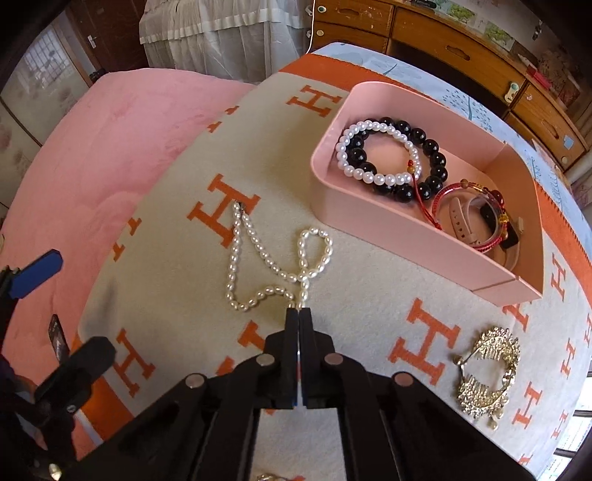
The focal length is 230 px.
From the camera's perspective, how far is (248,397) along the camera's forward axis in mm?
60

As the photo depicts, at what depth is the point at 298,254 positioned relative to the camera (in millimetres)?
144

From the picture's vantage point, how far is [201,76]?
0.450 meters

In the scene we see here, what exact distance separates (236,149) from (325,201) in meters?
0.106

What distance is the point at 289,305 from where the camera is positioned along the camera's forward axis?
13.6 centimetres

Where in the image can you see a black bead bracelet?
[438, 160]

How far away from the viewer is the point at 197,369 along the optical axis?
0.416 ft

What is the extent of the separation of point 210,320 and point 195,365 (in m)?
0.035

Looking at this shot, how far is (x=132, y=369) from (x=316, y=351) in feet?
0.502

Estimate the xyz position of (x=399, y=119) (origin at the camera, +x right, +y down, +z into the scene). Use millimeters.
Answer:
(93, -122, 163)

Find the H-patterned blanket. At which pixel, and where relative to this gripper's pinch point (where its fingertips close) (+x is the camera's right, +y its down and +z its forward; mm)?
(178, 296), offset (-85, -7, 12)

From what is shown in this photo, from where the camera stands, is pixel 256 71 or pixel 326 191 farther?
pixel 256 71

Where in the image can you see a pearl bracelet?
(374, 155)

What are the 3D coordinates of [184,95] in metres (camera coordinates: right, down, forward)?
(-0.284, -0.401, 0.411)

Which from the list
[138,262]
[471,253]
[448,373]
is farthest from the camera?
[138,262]

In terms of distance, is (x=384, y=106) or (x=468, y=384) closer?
(x=468, y=384)

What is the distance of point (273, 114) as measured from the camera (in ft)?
0.613

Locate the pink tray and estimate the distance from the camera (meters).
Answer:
[407, 229], 0.109 meters

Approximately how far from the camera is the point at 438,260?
0.392ft

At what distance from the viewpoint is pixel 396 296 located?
13.4 centimetres

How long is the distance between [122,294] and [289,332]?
14.9cm

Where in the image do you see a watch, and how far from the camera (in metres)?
[477,218], 0.144 metres
